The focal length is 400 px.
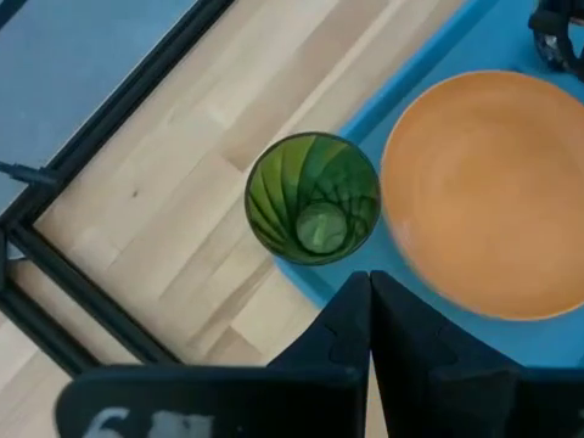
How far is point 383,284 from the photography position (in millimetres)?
94

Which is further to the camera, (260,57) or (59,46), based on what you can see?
(59,46)

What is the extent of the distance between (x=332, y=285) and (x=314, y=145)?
17.7cm

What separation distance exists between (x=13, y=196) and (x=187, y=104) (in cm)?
20.8

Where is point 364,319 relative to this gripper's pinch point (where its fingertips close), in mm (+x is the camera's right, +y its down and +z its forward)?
(-6, -1, -33)

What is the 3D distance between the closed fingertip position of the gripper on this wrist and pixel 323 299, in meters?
0.298

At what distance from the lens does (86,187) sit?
45.8 cm

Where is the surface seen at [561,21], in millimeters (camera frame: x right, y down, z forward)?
(235, -173, 322)

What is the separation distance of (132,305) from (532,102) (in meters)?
0.464

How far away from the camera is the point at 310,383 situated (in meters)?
0.035

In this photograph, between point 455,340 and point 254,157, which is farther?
point 254,157

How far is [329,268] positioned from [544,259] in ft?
0.705

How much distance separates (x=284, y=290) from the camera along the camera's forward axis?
0.413 m

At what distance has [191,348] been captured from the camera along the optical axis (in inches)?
16.32

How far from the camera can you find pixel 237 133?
0.448 metres

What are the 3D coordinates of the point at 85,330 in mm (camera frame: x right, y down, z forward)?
(-213, 116, 427)

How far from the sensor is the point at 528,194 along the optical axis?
1.239 feet

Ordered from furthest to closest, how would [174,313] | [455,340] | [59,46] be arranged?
[59,46] > [174,313] > [455,340]

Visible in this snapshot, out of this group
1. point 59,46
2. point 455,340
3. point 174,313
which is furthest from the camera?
point 59,46

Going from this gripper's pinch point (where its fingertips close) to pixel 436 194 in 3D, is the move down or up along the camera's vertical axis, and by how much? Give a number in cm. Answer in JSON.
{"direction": "up", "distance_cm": 4.6}

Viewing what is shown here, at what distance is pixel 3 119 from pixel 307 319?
1.612 m

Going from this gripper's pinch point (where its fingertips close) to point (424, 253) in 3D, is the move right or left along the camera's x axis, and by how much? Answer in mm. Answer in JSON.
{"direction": "right", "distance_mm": 110}

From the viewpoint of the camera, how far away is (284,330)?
40.6cm

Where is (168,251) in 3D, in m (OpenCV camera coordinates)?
(-0.131, 0.035, 0.435)

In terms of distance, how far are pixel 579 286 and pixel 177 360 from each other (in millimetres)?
401

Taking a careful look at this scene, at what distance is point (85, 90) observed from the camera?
4.931 feet

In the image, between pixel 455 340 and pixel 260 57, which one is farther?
pixel 260 57
